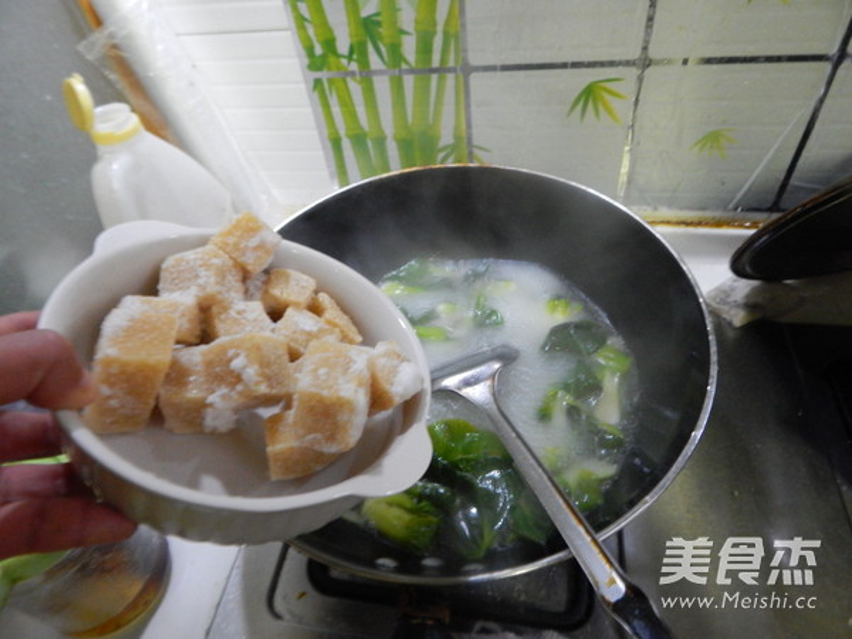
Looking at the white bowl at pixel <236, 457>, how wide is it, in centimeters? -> 16 cm
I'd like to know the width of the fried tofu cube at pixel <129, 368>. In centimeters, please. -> 3 cm
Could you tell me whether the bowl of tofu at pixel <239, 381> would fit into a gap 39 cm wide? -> yes
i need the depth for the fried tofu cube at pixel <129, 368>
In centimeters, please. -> 26 cm
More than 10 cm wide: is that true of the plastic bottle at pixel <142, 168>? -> no
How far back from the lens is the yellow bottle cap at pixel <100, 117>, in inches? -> 19 in
